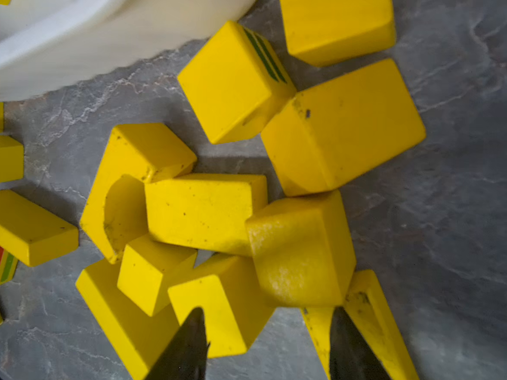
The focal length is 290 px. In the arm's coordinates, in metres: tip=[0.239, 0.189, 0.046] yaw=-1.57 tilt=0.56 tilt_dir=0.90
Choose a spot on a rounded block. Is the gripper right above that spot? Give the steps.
Rounded block: at (300, 251)
Where the gripper would land: (275, 314)
Error right in the picture ~ 0.009 m
Error up in the picture ~ 0.023 m
Picture right, in the arm's axes = (cos(yaw), sin(yaw)) = (cos(-1.57), sin(-1.57)) = (0.001, -1.000)
Picture up, in the arm's axes = (-sin(yaw), cos(yaw)) = (1.000, 0.001)
Move = error right * picture right + error up * picture up = 0.009 * (0.001, -1.000) + 0.023 * (1.000, 0.001) = (0.023, -0.009) m
Target = tip + move = (0.239, 0.189) + (0.023, -0.009) = (0.262, 0.180) m
Length of the move = sqrt(0.023**2 + (-0.009)**2) = 0.025 m
Lined up (within 0.02 m)? 0.025 >= 0.02, so no
